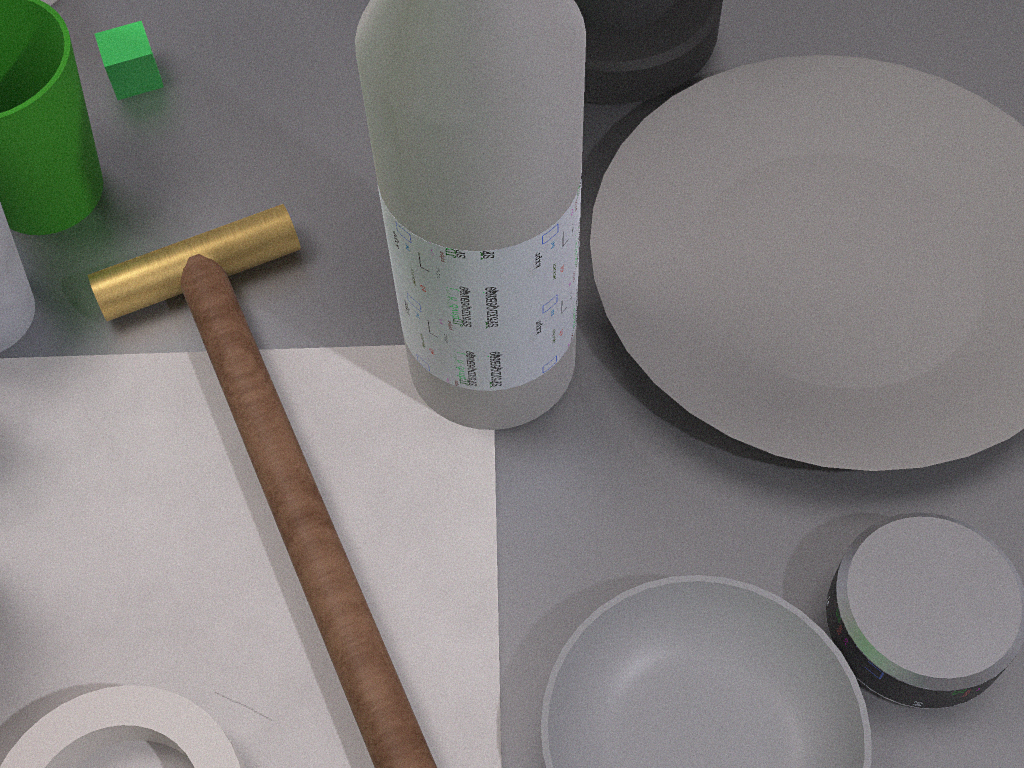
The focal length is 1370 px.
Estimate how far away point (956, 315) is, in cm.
72.4
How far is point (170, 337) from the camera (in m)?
0.733
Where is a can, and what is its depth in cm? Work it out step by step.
Location: (926, 610)
Endpoints: (838, 567), (1015, 655)
Span in pixels = √((1015 − 838)² + (655 − 567)²) = 198 px
Real span ≈ 8.4 cm
Distance = focal length × real span / span in pixels = 1370 × 8.4 / 198 = 58.1 cm
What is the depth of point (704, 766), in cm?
60.8
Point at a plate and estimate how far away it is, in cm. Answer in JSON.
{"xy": [824, 260], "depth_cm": 74.4}
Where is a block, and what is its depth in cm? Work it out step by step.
Location: (129, 60)
Endpoints: (117, 27), (139, 93)
Span in pixels = √((139 − 117)² + (93 − 27)²) = 70 px
Real span ≈ 4.0 cm
Distance = focal length × real span / span in pixels = 1370 × 4.0 / 70 = 78.3 cm
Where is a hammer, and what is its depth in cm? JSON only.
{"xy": [277, 459], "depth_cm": 66.4}
